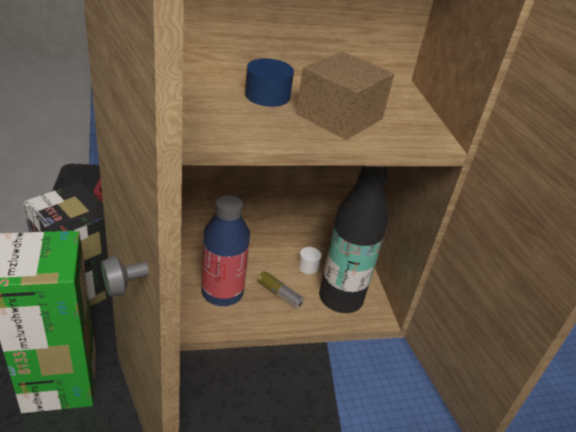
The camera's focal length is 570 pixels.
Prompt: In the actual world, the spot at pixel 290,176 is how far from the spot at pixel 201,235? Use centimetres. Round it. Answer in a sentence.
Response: The distance is about 15 centimetres.

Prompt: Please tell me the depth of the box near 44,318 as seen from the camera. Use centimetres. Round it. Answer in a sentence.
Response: The depth is 51 centimetres.

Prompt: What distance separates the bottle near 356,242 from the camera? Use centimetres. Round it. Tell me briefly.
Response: Roughly 66 centimetres.

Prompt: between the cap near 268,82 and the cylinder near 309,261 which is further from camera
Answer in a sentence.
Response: The cylinder lies farther out.

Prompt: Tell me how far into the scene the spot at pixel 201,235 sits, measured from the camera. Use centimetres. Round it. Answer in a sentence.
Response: The spot at pixel 201,235 sits about 77 centimetres away.

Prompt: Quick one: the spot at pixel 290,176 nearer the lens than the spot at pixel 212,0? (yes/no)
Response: No.

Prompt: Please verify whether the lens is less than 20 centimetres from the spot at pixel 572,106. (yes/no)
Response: No.

